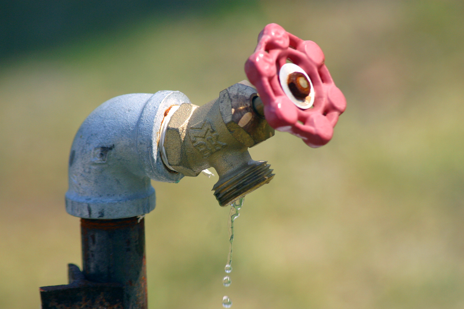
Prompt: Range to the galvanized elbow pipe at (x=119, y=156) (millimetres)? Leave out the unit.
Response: 289

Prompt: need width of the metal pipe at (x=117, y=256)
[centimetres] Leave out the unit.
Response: 3.2

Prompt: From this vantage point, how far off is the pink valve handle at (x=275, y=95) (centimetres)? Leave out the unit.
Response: 24.3

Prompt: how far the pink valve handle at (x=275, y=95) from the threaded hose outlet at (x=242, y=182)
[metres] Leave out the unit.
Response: 0.042

